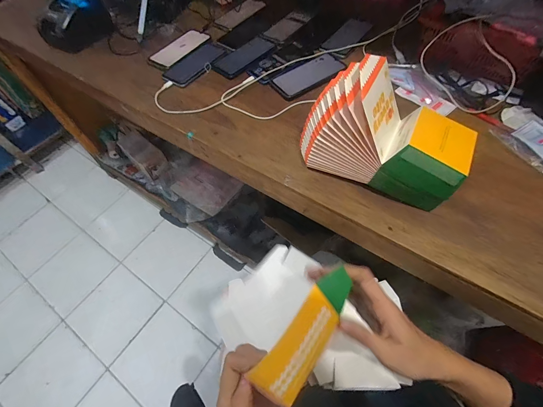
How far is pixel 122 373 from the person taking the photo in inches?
40.65

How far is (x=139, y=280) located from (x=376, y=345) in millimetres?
1202

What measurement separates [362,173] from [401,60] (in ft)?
1.232

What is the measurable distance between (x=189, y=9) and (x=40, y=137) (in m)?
1.396

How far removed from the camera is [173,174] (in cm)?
119.1

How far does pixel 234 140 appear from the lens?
0.531 m

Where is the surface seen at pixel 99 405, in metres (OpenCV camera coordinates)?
(-0.628, 0.736, 0.985)

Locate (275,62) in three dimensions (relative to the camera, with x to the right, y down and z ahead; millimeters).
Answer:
(10, -337, 644)

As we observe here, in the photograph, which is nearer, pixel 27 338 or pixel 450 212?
pixel 450 212

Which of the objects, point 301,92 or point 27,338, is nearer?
point 301,92

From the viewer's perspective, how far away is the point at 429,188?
15.62 inches

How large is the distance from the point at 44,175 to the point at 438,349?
1993 millimetres

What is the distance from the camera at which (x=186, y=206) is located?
1167 millimetres

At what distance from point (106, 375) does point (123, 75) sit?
1.071m

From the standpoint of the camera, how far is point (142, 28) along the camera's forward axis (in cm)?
71.2

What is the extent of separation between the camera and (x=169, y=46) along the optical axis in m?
0.707

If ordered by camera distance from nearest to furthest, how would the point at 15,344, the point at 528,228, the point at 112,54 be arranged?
1. the point at 528,228
2. the point at 112,54
3. the point at 15,344

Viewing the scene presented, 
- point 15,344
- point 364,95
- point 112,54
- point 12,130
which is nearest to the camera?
point 364,95

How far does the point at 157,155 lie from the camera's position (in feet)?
3.870

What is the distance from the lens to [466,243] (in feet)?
1.334

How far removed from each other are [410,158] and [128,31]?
81.1 centimetres

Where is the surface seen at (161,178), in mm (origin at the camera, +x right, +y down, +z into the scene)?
(-478, -109, 1178)
